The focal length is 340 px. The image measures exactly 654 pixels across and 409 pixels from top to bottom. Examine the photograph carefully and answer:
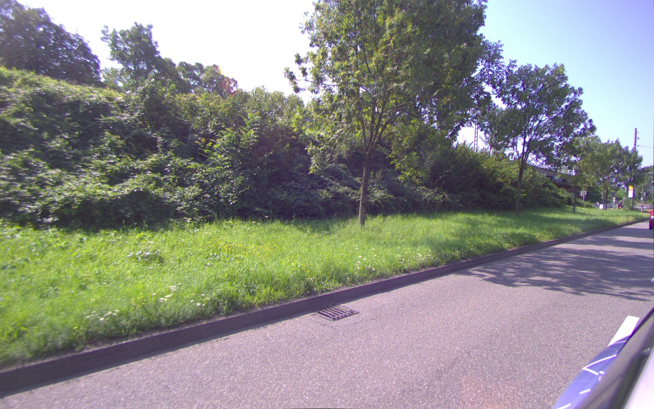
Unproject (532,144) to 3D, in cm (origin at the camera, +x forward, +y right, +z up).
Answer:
(1832, 1136, 293)

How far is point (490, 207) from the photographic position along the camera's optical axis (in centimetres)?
2420

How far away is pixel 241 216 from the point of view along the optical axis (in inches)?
460

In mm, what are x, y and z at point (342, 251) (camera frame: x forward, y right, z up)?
(7361, 429, -1067)

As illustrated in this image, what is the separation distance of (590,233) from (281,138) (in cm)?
1516

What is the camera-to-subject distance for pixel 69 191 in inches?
312

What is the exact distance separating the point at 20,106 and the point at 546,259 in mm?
16066

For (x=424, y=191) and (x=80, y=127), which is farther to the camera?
(x=424, y=191)

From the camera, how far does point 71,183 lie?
8273 millimetres

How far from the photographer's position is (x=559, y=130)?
21.6 meters

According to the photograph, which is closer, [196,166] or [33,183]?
[33,183]

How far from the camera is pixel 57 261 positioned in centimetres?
481

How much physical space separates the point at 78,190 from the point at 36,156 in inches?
115

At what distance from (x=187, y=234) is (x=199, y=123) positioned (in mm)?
9594

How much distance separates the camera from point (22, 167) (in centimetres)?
879

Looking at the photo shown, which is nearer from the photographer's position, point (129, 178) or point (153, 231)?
point (153, 231)

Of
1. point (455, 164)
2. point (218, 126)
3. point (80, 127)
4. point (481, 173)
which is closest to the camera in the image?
point (80, 127)

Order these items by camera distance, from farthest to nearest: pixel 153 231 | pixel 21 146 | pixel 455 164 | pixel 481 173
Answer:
1. pixel 481 173
2. pixel 455 164
3. pixel 21 146
4. pixel 153 231

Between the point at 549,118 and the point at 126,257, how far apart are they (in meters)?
22.2

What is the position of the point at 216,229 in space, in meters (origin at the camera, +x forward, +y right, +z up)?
(9.04, -2.83, -0.76)

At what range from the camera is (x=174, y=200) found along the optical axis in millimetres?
9884

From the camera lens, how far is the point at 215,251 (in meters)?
6.67

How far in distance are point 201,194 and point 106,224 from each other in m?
2.97
